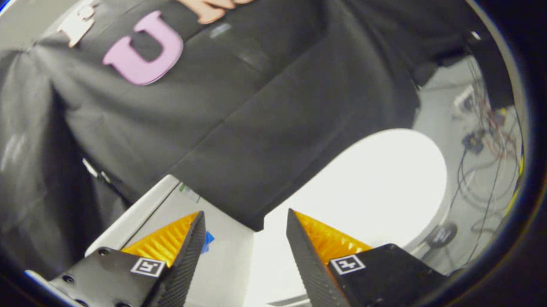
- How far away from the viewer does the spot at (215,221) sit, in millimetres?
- 491 millimetres.
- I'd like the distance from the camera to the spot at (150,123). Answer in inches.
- 23.1 inches.
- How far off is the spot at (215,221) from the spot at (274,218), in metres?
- 0.163 metres.
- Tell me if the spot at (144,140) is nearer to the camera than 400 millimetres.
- No.
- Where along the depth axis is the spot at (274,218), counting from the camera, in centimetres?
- 52.1 centimetres.
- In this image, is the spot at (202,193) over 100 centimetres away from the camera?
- No.
